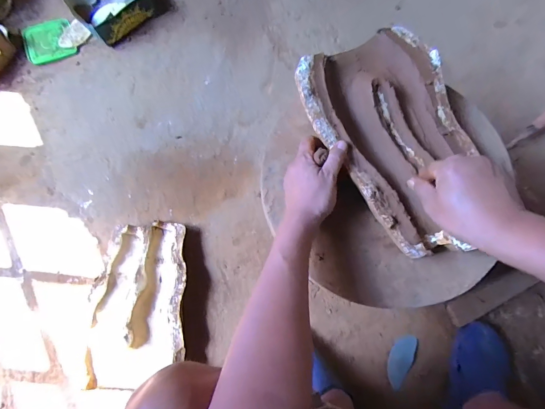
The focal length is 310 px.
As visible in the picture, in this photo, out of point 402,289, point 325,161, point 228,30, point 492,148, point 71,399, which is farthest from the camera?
point 228,30

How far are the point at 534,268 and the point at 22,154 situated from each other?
1.024m

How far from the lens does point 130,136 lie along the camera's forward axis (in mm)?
805

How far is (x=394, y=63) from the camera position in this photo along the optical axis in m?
0.491

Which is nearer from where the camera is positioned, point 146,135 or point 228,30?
point 146,135

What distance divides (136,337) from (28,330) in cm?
26.1

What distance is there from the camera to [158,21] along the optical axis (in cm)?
88.9

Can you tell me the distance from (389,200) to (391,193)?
1.0 cm

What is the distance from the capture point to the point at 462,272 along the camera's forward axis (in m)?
0.458

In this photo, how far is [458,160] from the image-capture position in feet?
1.126

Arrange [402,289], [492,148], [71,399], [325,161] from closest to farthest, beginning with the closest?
[325,161]
[402,289]
[492,148]
[71,399]

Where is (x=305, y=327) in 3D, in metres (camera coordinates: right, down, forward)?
(0.036, 0.133, 0.333)

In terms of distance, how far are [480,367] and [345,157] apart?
0.563 m

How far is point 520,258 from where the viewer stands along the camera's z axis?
300mm

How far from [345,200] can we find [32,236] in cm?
74.5

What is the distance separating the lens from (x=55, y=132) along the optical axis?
808 mm

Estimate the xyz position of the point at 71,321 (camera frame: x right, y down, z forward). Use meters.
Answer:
(-0.443, 0.257, 0.677)

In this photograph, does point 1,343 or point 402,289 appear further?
point 1,343

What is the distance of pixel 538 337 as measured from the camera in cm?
67.9

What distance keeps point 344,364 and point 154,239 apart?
1.681 feet

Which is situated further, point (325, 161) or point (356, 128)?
point (356, 128)

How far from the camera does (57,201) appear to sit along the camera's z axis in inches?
29.95

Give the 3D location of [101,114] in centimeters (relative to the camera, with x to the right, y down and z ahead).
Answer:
(-46.1, -24.3, 82.8)
